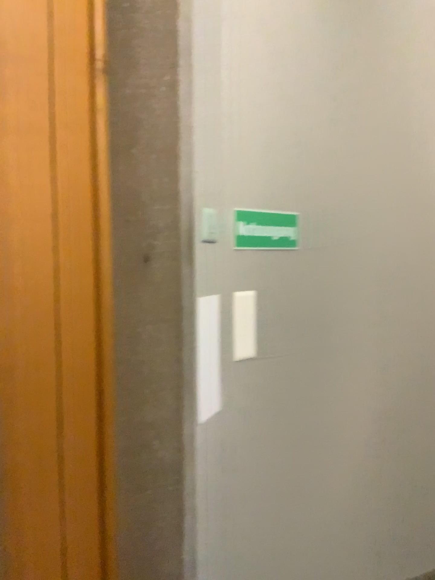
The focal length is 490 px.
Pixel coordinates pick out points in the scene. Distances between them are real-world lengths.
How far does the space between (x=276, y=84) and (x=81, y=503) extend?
1287 millimetres

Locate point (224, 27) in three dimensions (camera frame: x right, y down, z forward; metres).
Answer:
(0.02, -0.67, 1.28)

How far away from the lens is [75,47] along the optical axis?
101cm

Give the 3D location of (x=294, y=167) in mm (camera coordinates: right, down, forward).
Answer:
(257, -382, 1608)

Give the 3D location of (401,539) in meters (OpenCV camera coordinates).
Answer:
(0.74, 1.03, 1.96)

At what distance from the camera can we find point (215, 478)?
137 cm

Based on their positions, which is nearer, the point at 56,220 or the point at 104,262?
the point at 56,220

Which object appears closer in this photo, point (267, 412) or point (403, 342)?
point (267, 412)

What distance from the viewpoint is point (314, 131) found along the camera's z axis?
65.6 inches

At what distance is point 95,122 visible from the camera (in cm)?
108

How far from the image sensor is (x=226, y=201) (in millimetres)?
1395

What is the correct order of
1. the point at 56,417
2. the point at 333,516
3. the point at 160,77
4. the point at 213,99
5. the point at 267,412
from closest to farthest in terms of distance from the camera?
the point at 56,417 → the point at 160,77 → the point at 213,99 → the point at 267,412 → the point at 333,516

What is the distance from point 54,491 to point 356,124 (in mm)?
1529

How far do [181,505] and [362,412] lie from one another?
37.6 inches

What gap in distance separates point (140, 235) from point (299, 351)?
798mm

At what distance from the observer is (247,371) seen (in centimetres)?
147

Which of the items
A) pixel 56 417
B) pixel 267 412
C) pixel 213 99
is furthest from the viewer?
pixel 267 412

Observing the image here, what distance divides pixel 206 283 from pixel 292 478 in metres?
0.82

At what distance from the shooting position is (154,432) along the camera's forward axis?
1124 mm

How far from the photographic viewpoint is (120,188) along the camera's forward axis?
1103 mm

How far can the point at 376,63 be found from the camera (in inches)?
72.2

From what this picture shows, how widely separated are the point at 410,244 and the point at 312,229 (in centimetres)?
42

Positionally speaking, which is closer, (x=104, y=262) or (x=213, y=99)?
(x=104, y=262)
